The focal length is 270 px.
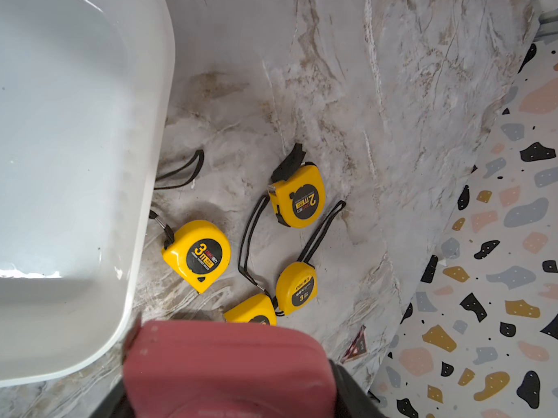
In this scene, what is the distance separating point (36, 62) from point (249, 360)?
0.217 metres

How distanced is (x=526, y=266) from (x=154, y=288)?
591mm

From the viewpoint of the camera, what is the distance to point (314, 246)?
14.17 inches

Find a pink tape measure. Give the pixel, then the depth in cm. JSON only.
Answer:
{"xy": [228, 377], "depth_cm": 7.1}

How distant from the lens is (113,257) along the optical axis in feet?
0.689

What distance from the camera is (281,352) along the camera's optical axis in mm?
78

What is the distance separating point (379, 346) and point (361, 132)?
0.388 metres

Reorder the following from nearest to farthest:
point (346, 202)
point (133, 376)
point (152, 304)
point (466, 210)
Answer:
point (133, 376) < point (152, 304) < point (346, 202) < point (466, 210)

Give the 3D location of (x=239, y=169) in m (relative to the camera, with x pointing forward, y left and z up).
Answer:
(0.272, 0.041, 0.036)

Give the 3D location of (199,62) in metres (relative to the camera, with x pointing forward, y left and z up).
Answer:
(0.226, 0.067, 0.113)

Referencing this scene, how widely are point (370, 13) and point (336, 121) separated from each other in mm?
104

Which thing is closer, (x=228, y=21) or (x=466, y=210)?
(x=228, y=21)

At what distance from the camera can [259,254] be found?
0.315m

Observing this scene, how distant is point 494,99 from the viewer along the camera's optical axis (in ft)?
1.683

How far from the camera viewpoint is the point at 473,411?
1.694ft

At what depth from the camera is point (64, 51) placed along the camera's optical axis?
170 mm

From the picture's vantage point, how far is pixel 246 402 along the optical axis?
7.1 cm

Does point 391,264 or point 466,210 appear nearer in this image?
point 391,264
